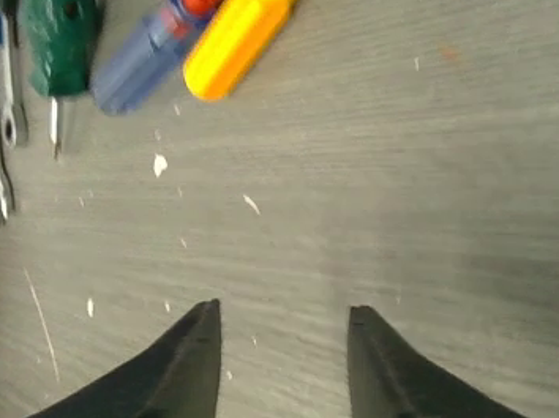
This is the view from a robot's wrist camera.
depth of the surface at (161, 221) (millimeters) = 275
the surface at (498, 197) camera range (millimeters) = 155
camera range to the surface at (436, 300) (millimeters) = 170
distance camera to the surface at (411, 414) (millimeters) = 79
